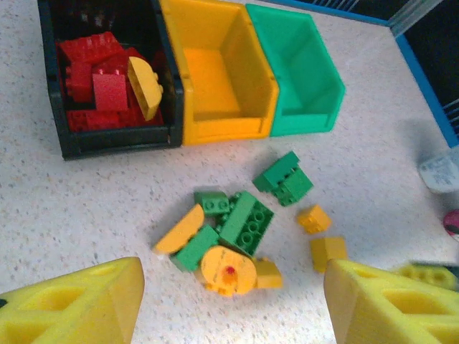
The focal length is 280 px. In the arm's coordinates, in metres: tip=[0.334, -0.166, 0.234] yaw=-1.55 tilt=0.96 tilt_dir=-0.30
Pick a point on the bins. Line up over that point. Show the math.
Bins: pixel (216, 132)
Where the gripper would land: (143, 287)
Error right in the picture ≈ 0.056 m
Error up in the picture ≈ 0.173 m
Picture right, in the arm's axes = (cos(yaw), sin(yaw)) = (cos(-1.55), sin(-1.55)) = (0.021, -1.000)
Picture up, in the arm's axes = (-sin(yaw), cos(yaw)) = (1.000, 0.021)
Move = error right × picture right + error up × picture up = 0.056 × (0.021, -1.000) + 0.173 × (1.000, 0.021) = (0.174, -0.052) m
Goal = tip + move = (0.334, -0.166) + (0.174, -0.052) = (0.508, -0.218) m
Length of the move = √(0.174² + (-0.052)²) = 0.182 m
Lined up to begin with (within 0.02 m)? 0.182 ≥ 0.02, so no
